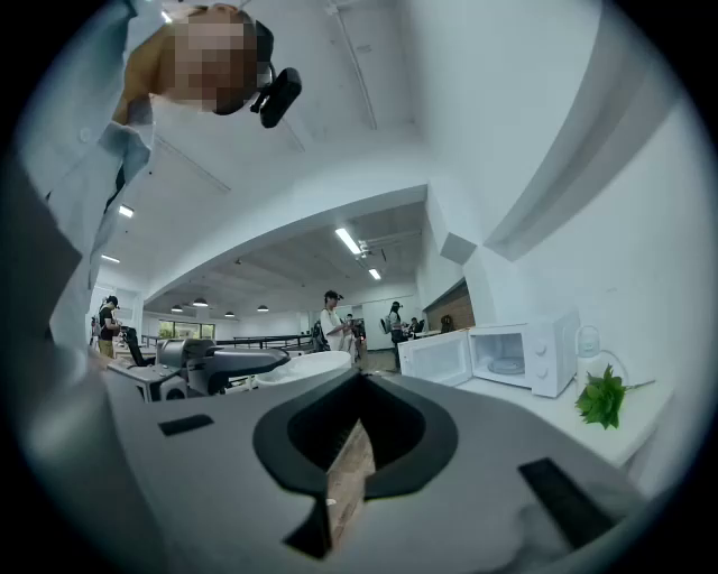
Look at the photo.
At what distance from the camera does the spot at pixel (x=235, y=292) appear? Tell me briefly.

Looks like 4.80 m.

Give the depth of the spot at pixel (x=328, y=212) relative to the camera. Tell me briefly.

1.43 m.

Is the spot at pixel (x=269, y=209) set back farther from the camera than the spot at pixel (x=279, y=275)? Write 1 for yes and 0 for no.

0

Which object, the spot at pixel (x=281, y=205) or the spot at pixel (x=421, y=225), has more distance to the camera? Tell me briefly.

The spot at pixel (x=421, y=225) is more distant.

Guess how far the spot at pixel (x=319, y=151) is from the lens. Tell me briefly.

About 1.62 m.

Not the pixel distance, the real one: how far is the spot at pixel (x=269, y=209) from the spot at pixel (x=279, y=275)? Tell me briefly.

~3.25 m

